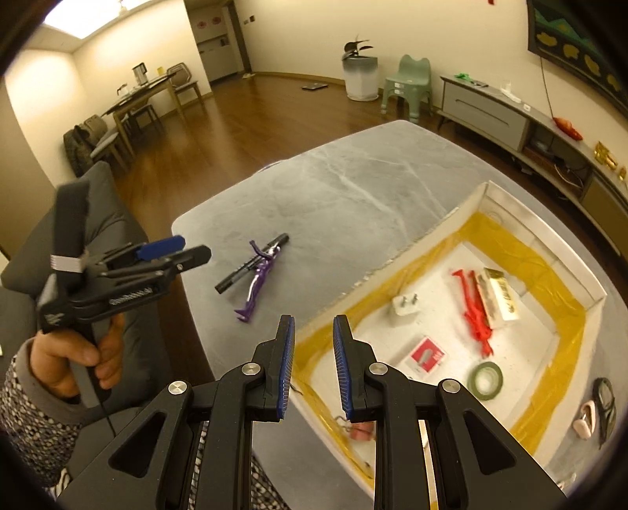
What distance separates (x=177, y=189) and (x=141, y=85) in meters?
2.076

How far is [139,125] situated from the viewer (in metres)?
2.873

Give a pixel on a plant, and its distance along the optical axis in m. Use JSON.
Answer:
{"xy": [361, 77], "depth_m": 1.665}

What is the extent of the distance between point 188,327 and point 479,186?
94.7 cm

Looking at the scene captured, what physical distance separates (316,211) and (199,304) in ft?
0.788

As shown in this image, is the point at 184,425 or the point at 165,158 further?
the point at 165,158

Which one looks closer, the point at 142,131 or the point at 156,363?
the point at 156,363

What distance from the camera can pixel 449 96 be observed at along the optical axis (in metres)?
1.120

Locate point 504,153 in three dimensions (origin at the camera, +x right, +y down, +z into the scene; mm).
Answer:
(1389, -766, 1191)

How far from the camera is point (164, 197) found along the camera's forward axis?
1426 mm

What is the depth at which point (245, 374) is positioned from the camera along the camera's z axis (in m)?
0.075

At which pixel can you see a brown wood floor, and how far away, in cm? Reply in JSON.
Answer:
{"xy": [243, 117], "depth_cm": 206.0}

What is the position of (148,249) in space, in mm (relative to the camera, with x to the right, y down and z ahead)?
(-174, -12, 220)

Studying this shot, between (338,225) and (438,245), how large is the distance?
17.6 cm

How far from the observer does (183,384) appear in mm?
66

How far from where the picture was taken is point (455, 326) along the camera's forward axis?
251 millimetres

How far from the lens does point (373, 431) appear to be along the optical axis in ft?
0.646

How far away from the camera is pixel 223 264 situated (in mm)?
365

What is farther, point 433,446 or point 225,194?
point 225,194
